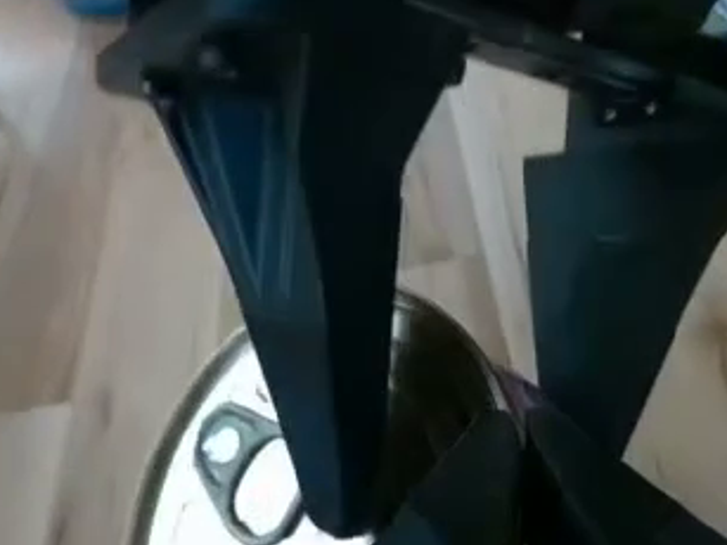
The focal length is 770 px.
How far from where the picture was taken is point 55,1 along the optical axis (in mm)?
412

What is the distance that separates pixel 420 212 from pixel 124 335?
4.13 inches

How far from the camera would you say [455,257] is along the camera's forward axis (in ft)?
0.82

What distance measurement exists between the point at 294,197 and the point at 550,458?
0.05 metres

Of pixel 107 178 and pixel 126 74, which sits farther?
pixel 107 178

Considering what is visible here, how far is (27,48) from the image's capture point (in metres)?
0.39

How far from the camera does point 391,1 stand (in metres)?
0.09

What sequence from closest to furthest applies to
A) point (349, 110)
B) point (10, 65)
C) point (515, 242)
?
point (349, 110), point (515, 242), point (10, 65)

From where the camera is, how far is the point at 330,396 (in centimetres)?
10.9

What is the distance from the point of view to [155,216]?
0.29 metres

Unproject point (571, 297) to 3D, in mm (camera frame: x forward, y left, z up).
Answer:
(153, -43, -5)

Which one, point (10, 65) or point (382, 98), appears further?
point (10, 65)

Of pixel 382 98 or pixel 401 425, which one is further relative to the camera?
pixel 401 425

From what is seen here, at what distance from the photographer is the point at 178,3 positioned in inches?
3.89

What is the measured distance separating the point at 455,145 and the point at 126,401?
0.14 meters

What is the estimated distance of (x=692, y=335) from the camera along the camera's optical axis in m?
0.21

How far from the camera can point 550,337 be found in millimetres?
156

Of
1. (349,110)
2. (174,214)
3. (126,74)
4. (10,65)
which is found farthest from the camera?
(10,65)

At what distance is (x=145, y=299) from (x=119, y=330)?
0.044 feet

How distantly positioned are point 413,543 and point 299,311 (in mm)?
48

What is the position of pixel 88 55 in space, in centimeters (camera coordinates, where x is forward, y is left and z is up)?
(37.1, 12.4, 9.8)

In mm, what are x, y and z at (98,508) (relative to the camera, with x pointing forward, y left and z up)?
(214, 71, -64)

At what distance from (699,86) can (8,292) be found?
233 mm
